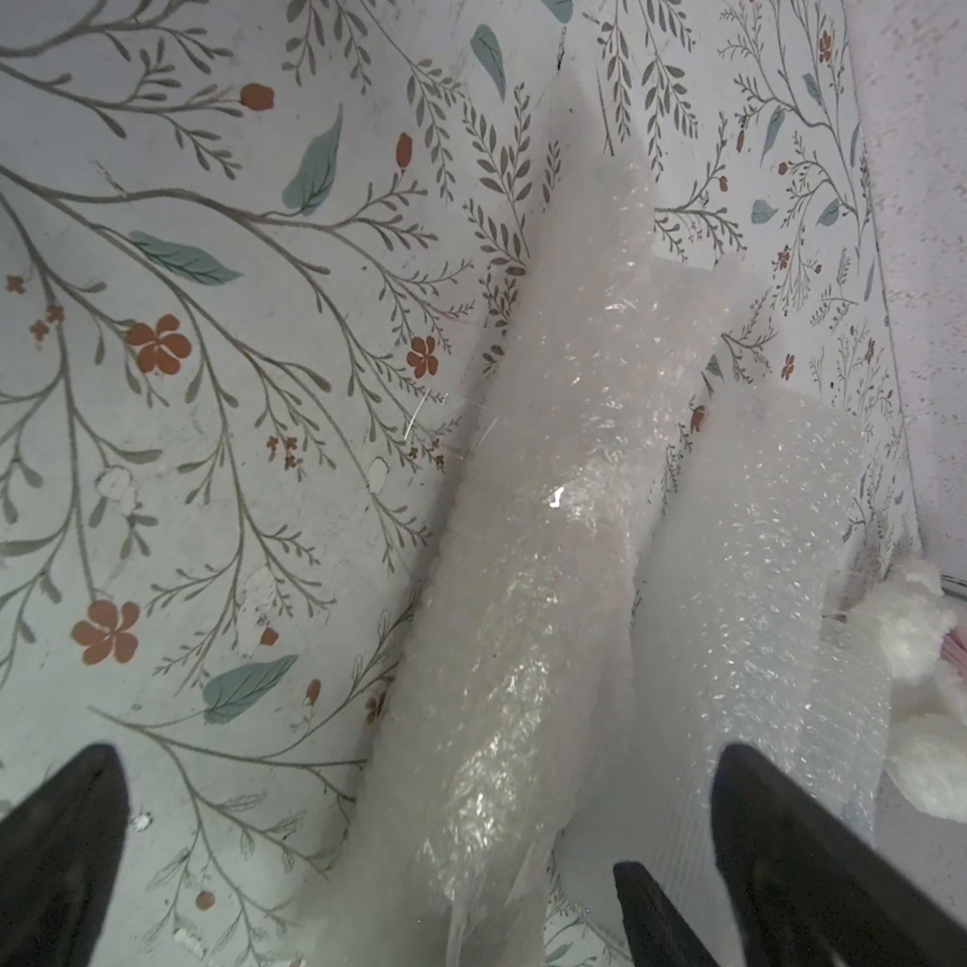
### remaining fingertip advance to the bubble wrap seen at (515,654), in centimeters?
8 centimeters.

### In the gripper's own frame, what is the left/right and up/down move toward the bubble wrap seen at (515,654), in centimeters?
Right 3 centimeters, down 6 centimeters.

